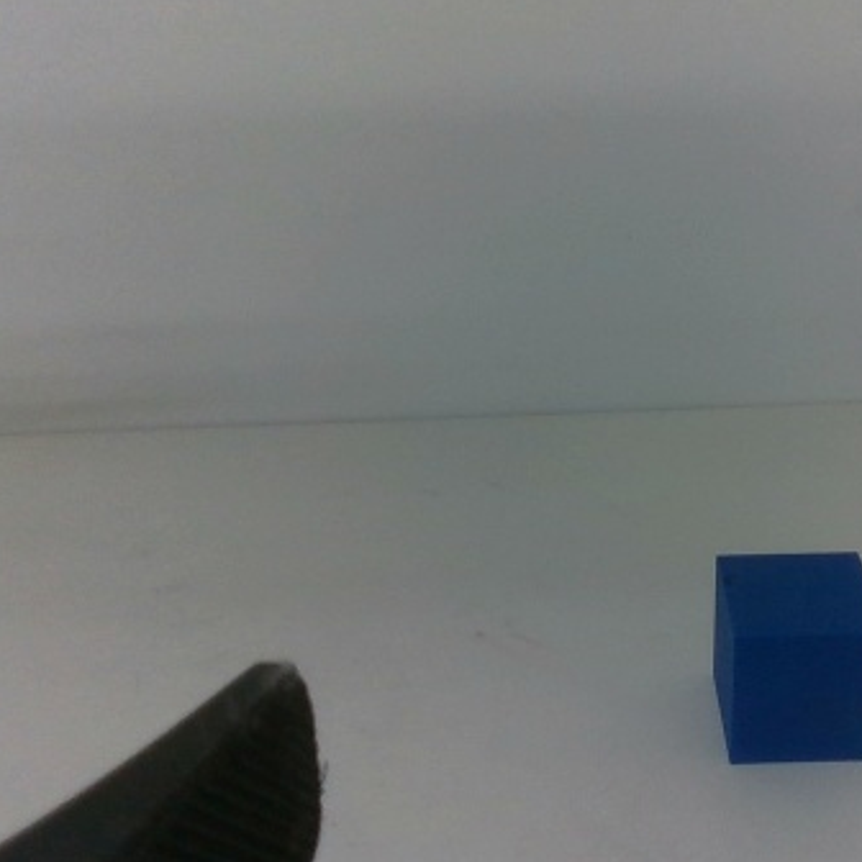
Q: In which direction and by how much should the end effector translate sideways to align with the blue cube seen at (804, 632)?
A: Roughly 5.5 cm to the right for the blue cube seen at (804, 632).
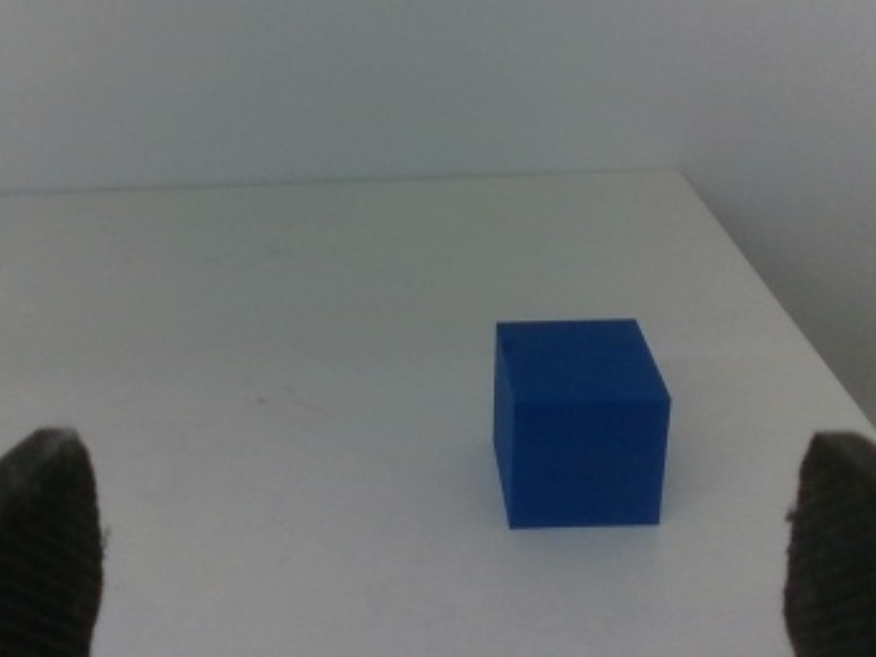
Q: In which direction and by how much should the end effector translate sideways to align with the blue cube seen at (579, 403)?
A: Roughly 5.4 cm to the right for the blue cube seen at (579, 403).
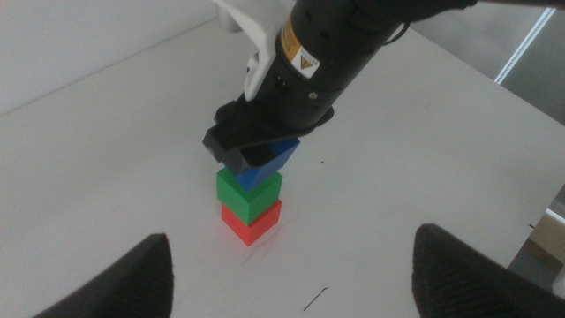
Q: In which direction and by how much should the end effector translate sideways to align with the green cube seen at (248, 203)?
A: Roughly 3.8 cm to the left for the green cube seen at (248, 203).
